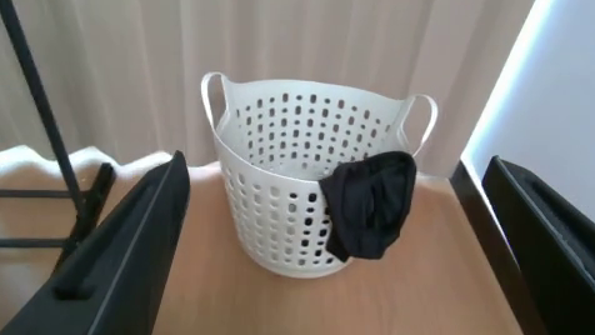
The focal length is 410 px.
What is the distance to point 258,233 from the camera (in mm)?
827

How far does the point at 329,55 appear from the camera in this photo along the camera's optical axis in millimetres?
957

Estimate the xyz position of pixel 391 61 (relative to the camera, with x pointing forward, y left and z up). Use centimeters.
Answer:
(97.6, -22.5, 25.0)

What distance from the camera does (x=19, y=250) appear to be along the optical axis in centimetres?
90.5

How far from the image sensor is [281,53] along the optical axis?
3.085 ft

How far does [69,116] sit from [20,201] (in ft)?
0.800

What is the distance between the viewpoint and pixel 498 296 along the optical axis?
3.044 feet

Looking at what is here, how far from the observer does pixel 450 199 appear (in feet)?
3.890

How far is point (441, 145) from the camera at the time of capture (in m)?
1.150

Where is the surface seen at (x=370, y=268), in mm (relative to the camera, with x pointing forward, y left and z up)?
(958, -176, -242)

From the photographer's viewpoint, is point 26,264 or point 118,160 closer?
point 26,264

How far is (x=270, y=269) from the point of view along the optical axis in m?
0.914

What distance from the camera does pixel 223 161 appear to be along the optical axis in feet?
2.511

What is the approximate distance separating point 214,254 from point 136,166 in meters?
0.369

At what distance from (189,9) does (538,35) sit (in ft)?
2.445

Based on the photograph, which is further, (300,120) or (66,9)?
(300,120)

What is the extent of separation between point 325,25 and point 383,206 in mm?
445

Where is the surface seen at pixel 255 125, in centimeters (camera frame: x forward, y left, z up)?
(96.9, 9.8, 9.7)

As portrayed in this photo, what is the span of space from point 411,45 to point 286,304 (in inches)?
25.66

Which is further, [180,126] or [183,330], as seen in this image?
[180,126]

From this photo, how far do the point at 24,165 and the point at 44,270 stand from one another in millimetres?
396
